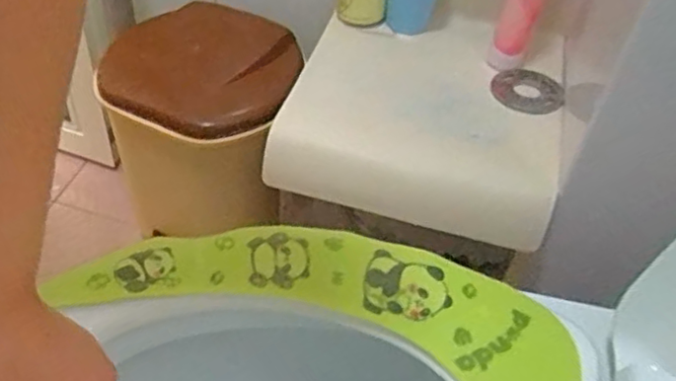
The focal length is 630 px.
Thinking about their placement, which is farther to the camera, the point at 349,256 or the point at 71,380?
the point at 349,256

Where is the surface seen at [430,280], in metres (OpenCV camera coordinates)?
(0.071, 0.071, 0.504)

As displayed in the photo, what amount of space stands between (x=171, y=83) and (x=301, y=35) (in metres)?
0.205

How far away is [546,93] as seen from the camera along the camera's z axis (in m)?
0.781

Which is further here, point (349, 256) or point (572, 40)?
point (572, 40)

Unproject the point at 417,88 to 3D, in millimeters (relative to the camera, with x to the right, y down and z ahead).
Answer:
(94, -123, 782)

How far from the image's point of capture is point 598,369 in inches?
18.68

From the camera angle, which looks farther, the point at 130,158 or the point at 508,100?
the point at 130,158

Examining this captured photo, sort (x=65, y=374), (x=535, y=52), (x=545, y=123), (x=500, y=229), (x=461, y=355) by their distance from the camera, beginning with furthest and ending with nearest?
(x=535, y=52)
(x=545, y=123)
(x=500, y=229)
(x=461, y=355)
(x=65, y=374)

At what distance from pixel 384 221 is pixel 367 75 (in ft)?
0.673

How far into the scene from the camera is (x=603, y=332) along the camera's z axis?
0.484 metres

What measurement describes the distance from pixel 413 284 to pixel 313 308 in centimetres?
8.0

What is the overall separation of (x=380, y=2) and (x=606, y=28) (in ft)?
0.912

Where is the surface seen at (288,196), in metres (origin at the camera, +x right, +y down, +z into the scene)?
(-0.060, 0.008, 0.750)

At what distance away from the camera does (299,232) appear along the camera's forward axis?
20.80 inches

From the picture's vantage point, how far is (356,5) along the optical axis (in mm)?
842

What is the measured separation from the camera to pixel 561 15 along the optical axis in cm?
90.4

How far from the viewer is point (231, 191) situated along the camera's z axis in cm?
82.3

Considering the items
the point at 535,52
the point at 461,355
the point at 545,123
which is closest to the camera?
the point at 461,355

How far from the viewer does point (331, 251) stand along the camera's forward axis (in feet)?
1.697

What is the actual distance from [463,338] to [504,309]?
0.039 m

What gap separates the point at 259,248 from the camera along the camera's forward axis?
51.2cm

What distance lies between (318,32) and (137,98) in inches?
10.44
